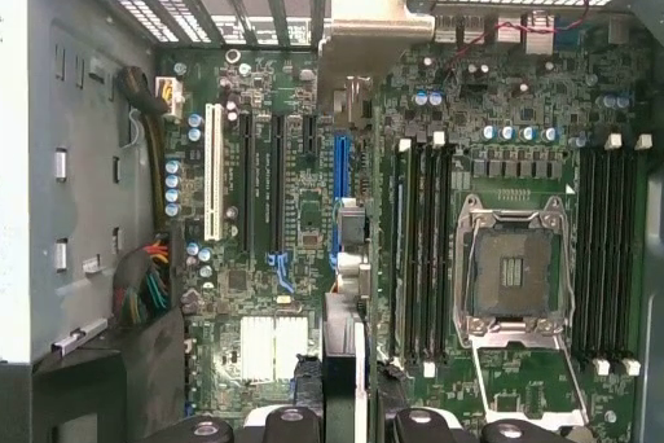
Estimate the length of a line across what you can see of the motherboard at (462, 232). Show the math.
Actual size: about 31.5 cm
Opposite edges: (172, 220), (641, 241)
Size in pixels = sqrt((641 - 172)^2 + (241 - 220)^2) = 469 px
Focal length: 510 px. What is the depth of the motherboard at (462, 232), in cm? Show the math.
Depth = focal length * actual size / size in pixels = 510 * 31.5 / 469 = 34.3 cm
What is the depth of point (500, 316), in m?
0.340
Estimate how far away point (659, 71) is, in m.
0.327
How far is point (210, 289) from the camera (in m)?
0.338
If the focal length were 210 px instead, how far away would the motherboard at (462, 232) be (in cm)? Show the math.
Depth = focal length * actual size / size in pixels = 210 * 31.5 / 469 = 14.1 cm
